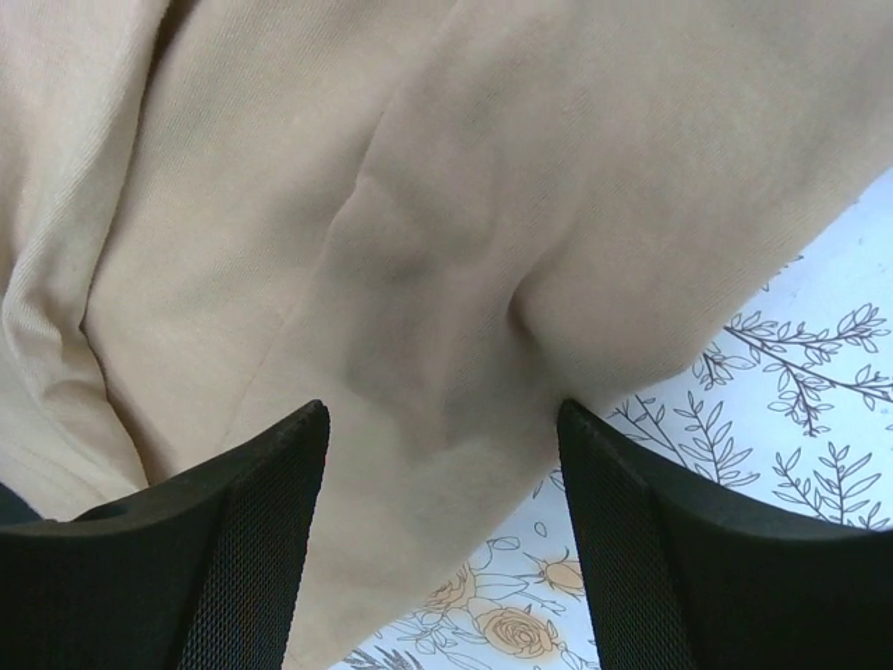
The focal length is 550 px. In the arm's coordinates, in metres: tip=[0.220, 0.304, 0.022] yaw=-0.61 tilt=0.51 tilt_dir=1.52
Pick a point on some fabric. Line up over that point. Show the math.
Fabric: pixel (440, 412)
Spot straight below the gripper: (449, 397)
Offset right in the picture ≈ -0.003 m
Offset up in the picture ≈ -0.006 m
Picture right, in the arm's axes = (cos(yaw), sin(yaw)) = (cos(-0.61), sin(-0.61)) = (0.820, -0.573)
Picture up, in the arm's axes = (-sin(yaw), cos(yaw)) = (0.573, 0.820)
Move = offset right · picture right + offset up · picture up = -0.003 · (0.820, -0.573) + (-0.006) · (0.573, 0.820) = (-0.006, -0.003) m
Target = tip + move = (0.220, 0.304) + (-0.006, -0.003) = (0.214, 0.301) m
Length of the move = √((-0.006)² + (-0.003)²) = 0.007 m
Lined up before the move (within 0.02 m)? 0.007 < 0.02, so yes
